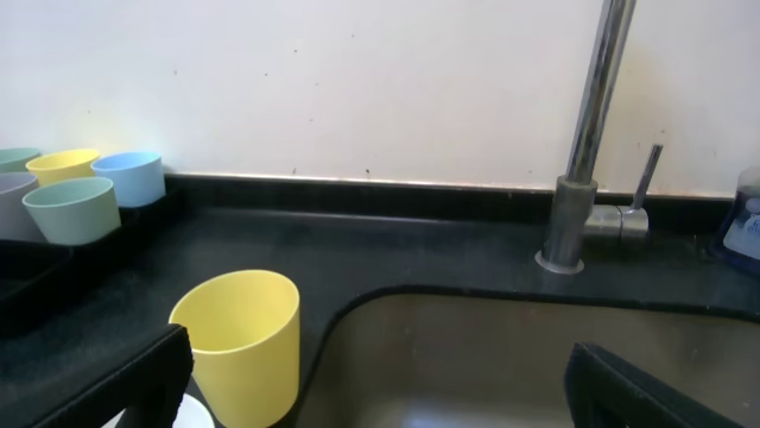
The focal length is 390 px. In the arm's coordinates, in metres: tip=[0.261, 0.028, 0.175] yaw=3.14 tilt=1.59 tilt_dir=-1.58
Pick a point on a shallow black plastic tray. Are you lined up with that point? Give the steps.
Shallow black plastic tray: pixel (51, 272)
Going straight down, the gripper lands: below the image
Error right in the image ≈ -0.302 m
Error up in the image ≈ 0.207 m
Image right, in the arm's axes = (cos(yaw), sin(yaw)) = (cos(3.14), sin(3.14)) = (-1.000, 0.002)
Image up, in the arm's axes = (-sin(yaw), cos(yaw)) = (-0.002, -1.000)
Move = error right · image right + error up · image up = -0.302 · (-1.000, 0.002) + 0.207 · (-0.002, -1.000) = (0.302, -0.208) m
Target = tip + move = (0.261, 0.028) + (0.302, -0.208) = (0.563, -0.180) m
Length of the move = √(0.302² + (-0.208)²) = 0.367 m
Lined up (within 0.02 m)? 0.367 ≥ 0.02, so no
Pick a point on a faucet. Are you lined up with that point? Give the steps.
Faucet: pixel (578, 219)
Going straight down, the gripper lands: below the image
Error right in the image ≈ 0.186 m
Error up in the image ≈ 0.261 m
Image right, in the arm's axes = (cos(yaw), sin(yaw)) = (cos(3.14), sin(3.14)) = (-1.000, 0.002)
Image up, in the arm's axes = (-sin(yaw), cos(yaw)) = (-0.002, -1.000)
Move = error right · image right + error up · image up = 0.186 · (-1.000, 0.002) + 0.261 · (-0.002, -1.000) = (-0.187, -0.261) m
Target = tip + move = (0.261, 0.028) + (-0.187, -0.261) = (0.074, -0.233) m
Length of the move = √((-0.187)² + (-0.261)²) = 0.321 m
Lined up (within 0.02 m)? 0.321 ≥ 0.02, so no
